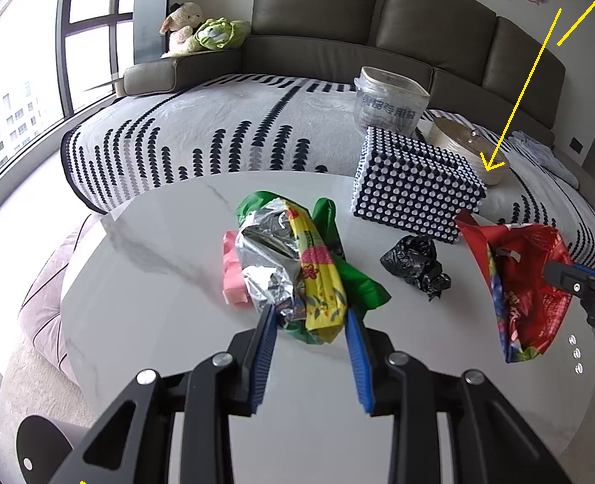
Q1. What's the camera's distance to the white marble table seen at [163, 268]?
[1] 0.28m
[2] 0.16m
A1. [1]

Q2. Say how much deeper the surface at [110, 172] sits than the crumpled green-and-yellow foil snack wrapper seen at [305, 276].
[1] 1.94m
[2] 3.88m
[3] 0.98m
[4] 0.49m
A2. [4]

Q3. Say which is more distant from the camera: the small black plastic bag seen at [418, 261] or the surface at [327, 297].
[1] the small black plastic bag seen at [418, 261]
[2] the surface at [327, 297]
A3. [1]

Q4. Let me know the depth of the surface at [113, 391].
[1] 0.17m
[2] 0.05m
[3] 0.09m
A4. [1]

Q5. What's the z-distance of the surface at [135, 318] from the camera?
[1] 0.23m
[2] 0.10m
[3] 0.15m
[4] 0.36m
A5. [1]

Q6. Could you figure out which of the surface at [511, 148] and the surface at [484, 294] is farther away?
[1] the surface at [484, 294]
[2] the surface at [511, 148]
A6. [2]

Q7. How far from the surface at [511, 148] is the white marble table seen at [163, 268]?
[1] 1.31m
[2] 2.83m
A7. [1]

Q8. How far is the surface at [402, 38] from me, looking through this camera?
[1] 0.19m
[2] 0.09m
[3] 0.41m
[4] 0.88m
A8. [4]

